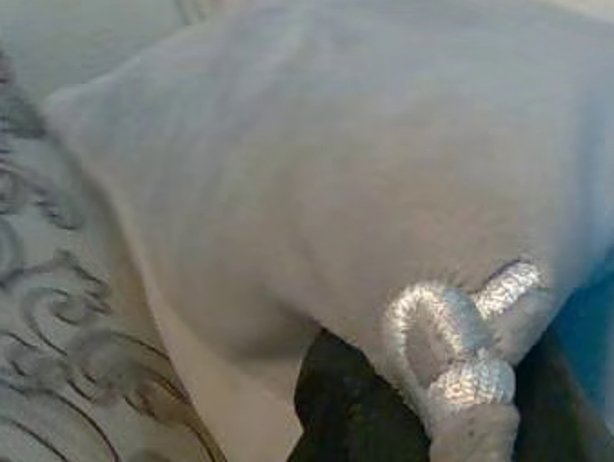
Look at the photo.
Give me the difference in range between the spot at pixel 189,435 and the spot at pixel 269,304, the first being farther. (in centimeters) Answer in a sentence.
It's 7.0cm deeper.
Give me the difference in range between the spot at pixel 169,402 and the spot at pixel 287,310, the first being farther. (in centimeters) Answer in a sentence.
It's 8.4cm deeper.
Give me the difference in range between the spot at pixel 35,22 and the spot at pixel 544,350, the first being farther. (in centimeters) Answer in a sentence.
It's 25.0cm deeper.
depth of the spot at pixel 371,188
(in centimeters) Tell me briefly.
Roughly 9.0cm.
